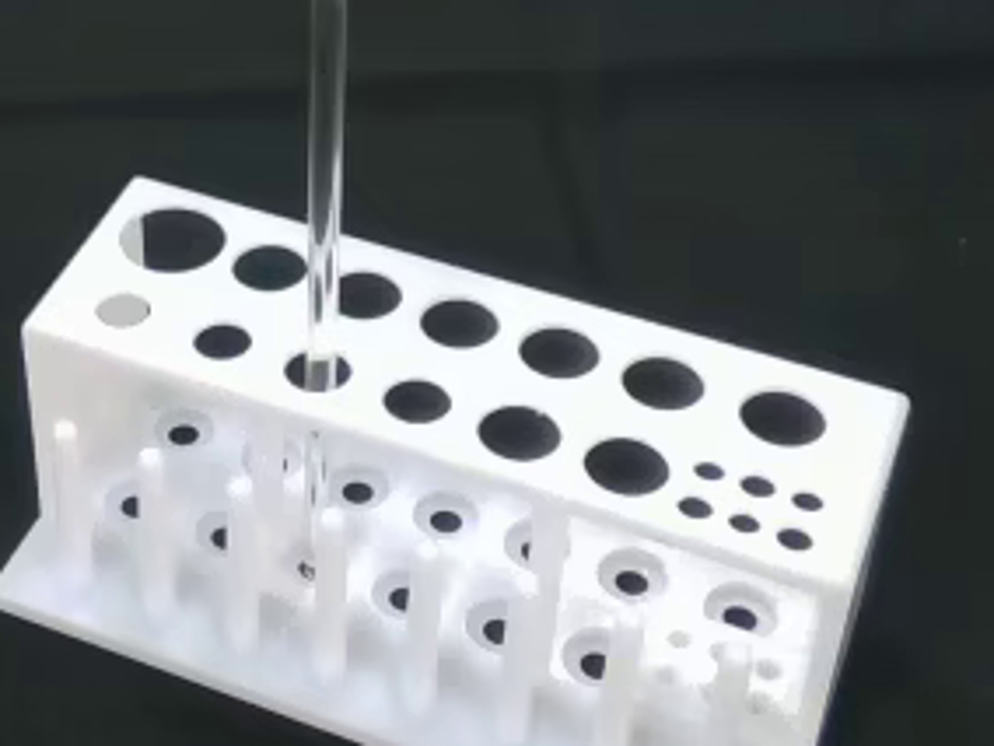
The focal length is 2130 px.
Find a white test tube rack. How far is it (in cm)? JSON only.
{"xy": [572, 583], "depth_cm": 58.5}
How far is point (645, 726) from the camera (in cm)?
57.7
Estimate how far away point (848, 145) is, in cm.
77.9
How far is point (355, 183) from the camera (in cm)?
76.9
